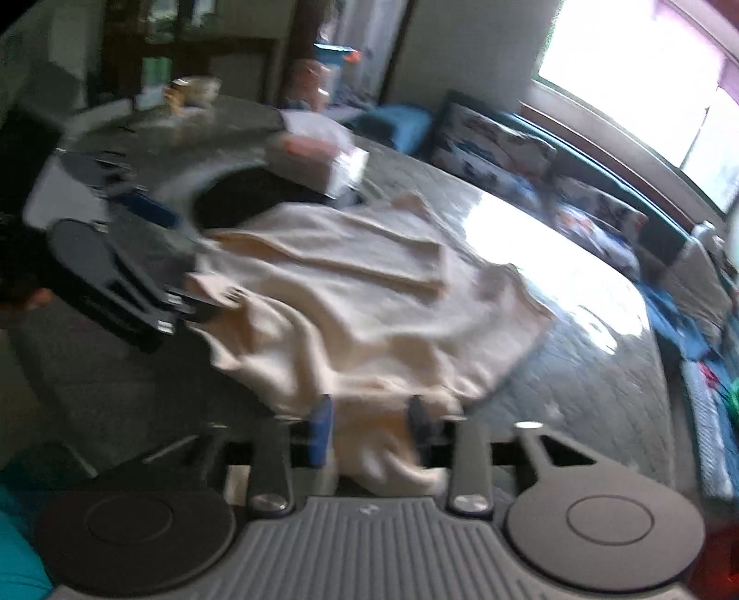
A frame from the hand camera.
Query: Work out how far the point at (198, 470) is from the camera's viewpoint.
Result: 6cm
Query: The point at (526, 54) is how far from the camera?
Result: 134cm
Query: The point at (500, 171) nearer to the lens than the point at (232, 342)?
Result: no
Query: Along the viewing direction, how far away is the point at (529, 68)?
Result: 140cm
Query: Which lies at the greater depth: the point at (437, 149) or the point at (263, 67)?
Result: the point at (263, 67)
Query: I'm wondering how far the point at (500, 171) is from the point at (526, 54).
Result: 81cm
